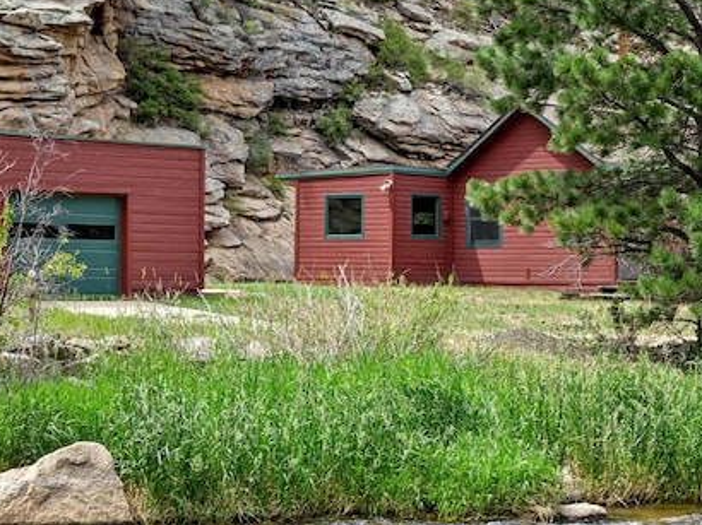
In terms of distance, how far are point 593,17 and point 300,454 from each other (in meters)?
6.57

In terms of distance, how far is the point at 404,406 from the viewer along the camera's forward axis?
944 centimetres

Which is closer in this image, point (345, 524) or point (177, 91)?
point (345, 524)

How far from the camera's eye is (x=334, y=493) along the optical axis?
28.4 feet

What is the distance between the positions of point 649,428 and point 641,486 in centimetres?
47

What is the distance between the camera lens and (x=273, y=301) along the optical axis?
1191cm

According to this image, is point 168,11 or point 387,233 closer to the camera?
point 387,233

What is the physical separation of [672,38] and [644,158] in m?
1.54

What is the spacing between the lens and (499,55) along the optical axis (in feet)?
46.3

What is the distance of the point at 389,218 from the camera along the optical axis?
2910 cm

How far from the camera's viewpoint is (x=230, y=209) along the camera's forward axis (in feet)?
109

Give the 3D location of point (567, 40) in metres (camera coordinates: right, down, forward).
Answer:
(2.54, -2.61, 14.49)

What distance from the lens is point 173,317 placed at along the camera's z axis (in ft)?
38.9

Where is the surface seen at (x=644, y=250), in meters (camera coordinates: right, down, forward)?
(3.30, -0.13, 13.90)

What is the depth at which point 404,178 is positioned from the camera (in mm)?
29462

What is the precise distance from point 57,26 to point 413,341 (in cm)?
2017

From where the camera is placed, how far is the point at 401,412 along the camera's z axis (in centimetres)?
935

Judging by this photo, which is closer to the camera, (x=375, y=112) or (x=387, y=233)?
(x=387, y=233)

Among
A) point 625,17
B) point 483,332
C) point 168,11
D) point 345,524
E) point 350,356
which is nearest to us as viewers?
point 345,524

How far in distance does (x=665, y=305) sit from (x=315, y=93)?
25.3m

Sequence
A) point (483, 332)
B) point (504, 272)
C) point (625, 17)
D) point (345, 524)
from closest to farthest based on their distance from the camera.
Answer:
point (345, 524) < point (625, 17) < point (483, 332) < point (504, 272)

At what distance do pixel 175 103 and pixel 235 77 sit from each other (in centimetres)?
278

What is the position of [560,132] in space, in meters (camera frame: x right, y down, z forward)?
(2.30, -1.43, 13.59)
